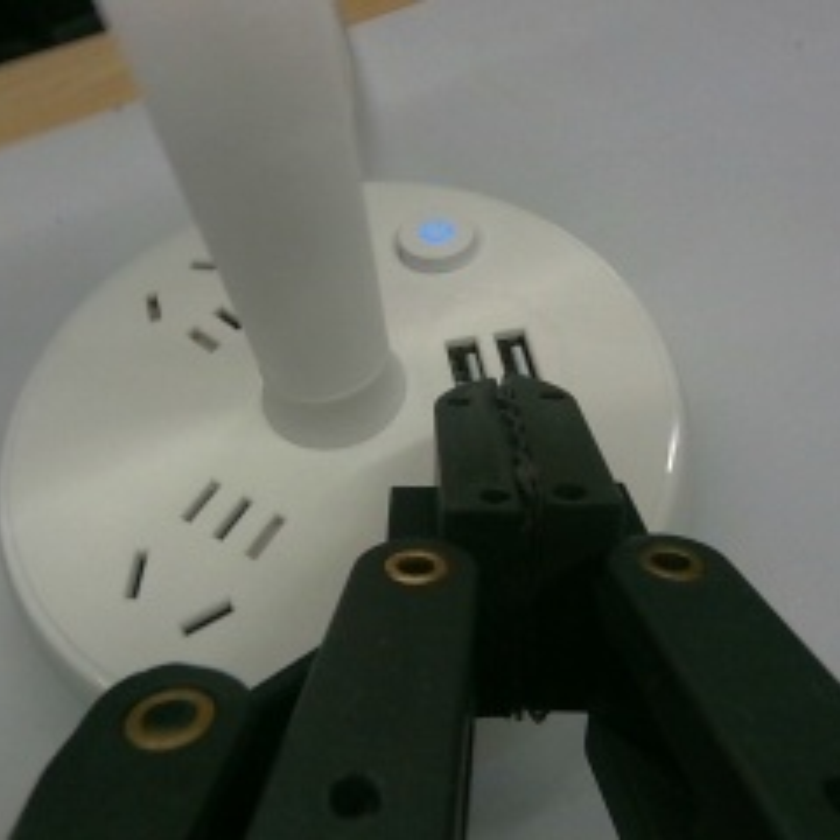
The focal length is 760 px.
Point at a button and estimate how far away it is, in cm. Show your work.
Pixel: (435, 236)
Opposite edges: (397, 243), (477, 243)
Size in the image = 477 - 397 = 80 px
Physical size ≈ 1.5 cm
Distance from the camera = focal length · physical size / size in the image = 760 · 1.5 / 80 = 14.2 cm
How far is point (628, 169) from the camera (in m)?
0.205
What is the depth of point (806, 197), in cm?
19.3
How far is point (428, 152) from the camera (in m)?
0.216
